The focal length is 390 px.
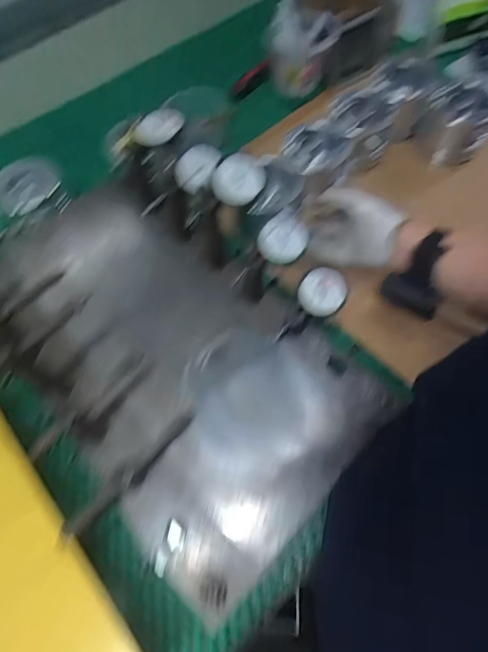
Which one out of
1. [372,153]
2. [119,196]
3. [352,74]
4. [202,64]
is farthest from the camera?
[352,74]

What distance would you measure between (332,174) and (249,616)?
67.5 centimetres

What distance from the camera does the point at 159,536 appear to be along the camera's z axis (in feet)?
1.209

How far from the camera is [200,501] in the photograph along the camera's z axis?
0.385 meters

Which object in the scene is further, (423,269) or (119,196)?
(119,196)

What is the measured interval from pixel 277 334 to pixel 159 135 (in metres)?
0.265

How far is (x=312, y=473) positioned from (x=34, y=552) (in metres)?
0.561

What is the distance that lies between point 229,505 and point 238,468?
0.037 m

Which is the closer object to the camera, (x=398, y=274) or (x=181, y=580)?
(x=181, y=580)

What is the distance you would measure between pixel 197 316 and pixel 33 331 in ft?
0.586

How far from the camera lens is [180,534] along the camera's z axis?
371 millimetres

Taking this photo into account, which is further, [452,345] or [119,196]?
[119,196]

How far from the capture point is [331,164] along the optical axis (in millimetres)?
697

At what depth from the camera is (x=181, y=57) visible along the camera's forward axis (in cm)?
88.9

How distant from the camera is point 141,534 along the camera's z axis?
1.209 feet

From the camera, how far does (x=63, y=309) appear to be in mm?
431

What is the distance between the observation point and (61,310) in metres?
0.430

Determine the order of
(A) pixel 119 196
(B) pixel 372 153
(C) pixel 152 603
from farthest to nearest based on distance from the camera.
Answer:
1. (B) pixel 372 153
2. (A) pixel 119 196
3. (C) pixel 152 603

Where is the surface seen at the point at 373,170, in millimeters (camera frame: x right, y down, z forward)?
(251, -301, 753)

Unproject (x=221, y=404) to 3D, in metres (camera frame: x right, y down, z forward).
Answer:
(-0.025, 0.084, 0.417)

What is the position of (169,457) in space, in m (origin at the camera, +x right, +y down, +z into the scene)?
(-0.076, 0.134, 0.396)

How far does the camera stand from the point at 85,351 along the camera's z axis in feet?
1.405

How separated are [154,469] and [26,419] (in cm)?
17.6
